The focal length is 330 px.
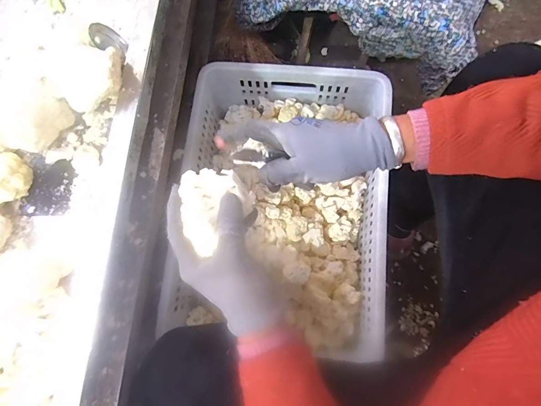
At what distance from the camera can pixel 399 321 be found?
0.752 meters

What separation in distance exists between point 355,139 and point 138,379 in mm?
384

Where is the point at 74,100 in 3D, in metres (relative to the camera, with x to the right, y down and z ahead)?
(-0.239, -0.125, 0.404)

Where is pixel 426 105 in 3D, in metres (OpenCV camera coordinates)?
(0.143, -0.089, 0.304)

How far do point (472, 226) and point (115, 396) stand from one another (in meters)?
0.460

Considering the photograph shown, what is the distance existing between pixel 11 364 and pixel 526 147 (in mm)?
552

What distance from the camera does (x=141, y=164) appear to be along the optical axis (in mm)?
448

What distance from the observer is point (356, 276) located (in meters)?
0.623

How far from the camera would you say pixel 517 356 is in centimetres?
18.5

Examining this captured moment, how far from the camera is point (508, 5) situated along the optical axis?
908 mm

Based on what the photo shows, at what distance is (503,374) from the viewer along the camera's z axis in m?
0.185

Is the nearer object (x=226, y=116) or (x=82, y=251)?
(x=82, y=251)

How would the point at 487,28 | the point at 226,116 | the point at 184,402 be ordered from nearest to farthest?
the point at 184,402
the point at 226,116
the point at 487,28

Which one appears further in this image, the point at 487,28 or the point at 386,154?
the point at 487,28

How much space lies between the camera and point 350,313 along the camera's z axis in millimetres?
595

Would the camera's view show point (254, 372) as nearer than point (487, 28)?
Yes

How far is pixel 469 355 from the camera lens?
21.8 centimetres

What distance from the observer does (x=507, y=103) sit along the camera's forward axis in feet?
0.892

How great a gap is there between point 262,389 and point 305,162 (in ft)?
0.668

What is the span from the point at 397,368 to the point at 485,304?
0.399 ft

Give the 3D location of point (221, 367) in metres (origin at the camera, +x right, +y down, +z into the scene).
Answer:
(-0.063, 0.210, 0.422)

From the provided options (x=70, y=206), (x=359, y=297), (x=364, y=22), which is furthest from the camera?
(x=359, y=297)

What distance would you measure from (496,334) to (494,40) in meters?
0.973
